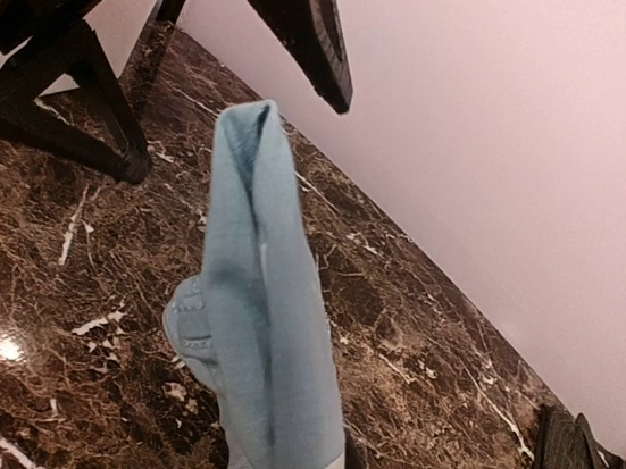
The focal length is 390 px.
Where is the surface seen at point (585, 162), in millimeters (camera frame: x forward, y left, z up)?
(394, -336, 91)

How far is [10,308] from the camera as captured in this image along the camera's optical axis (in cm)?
20.1

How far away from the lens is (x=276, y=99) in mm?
582

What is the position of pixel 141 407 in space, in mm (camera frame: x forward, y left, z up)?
(213, 109, -108)

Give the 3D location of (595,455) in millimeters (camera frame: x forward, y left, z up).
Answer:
(368, -383, -296)

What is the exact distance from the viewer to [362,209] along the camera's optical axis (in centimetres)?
49.9

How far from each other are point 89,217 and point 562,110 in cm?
51.3

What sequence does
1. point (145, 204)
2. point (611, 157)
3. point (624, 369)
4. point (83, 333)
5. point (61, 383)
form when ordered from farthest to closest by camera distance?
point (624, 369) > point (611, 157) > point (145, 204) > point (83, 333) > point (61, 383)

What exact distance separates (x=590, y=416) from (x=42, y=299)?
75.0 centimetres

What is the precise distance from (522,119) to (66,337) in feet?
1.677

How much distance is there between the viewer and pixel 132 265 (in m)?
0.276

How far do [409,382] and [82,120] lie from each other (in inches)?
16.38

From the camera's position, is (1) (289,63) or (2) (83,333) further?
(1) (289,63)

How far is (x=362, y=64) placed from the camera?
0.495 meters

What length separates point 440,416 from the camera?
13.35 inches

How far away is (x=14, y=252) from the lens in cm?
22.3

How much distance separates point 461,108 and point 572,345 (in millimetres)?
381

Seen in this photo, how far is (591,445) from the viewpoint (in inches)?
14.64

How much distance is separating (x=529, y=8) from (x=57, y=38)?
0.475 m

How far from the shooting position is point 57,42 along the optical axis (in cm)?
12.1

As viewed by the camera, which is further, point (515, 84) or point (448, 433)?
point (515, 84)

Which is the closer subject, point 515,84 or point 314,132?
point 515,84

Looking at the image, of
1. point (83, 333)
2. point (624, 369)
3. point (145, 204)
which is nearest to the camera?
point (83, 333)
